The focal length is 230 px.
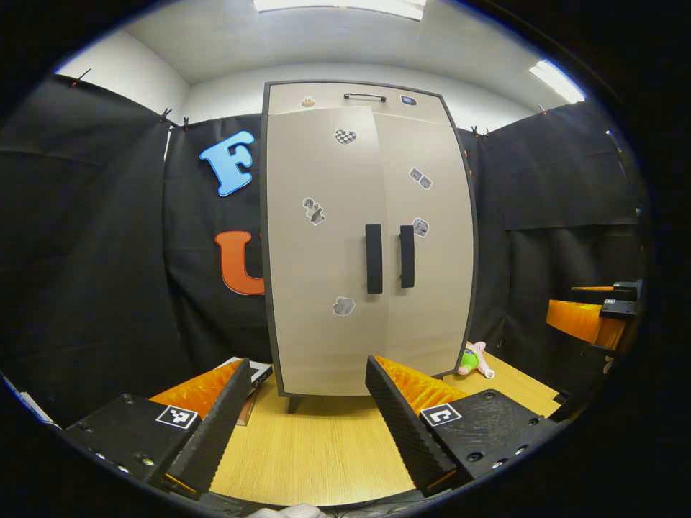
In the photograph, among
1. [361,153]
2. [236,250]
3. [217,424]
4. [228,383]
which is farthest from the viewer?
[236,250]

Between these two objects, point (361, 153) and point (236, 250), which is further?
point (236, 250)

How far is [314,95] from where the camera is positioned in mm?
452

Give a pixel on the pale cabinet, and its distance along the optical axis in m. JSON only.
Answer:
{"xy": [358, 237], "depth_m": 0.450}

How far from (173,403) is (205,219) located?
3.144 feet

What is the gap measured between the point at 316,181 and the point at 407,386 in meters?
0.43

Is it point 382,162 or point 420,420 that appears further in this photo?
point 382,162

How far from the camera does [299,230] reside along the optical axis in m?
0.44

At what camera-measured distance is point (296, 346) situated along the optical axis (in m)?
0.46

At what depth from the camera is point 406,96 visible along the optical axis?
1.620 feet

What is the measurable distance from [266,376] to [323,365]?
0.40 metres

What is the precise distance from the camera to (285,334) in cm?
45.6

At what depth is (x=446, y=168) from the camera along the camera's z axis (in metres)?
0.49

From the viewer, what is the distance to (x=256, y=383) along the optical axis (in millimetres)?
624

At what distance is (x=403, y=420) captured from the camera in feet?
0.25

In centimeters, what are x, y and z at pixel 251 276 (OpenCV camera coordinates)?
(-38.9, 8.4, 89.6)

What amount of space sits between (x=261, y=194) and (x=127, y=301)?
2.210 feet

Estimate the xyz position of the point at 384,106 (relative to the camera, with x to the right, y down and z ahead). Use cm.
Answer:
(12.2, -46.5, 48.5)
